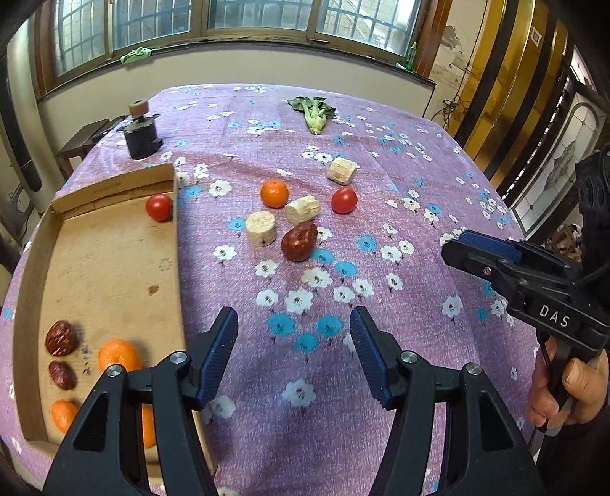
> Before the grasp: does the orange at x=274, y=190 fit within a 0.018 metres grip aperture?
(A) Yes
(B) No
B
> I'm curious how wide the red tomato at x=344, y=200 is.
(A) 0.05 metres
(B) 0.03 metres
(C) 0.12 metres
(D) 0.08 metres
B
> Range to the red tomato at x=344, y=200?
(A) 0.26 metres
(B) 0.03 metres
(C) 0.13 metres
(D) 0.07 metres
A
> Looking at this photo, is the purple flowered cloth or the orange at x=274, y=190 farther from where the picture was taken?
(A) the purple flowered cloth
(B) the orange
B
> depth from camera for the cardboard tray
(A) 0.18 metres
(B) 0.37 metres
A
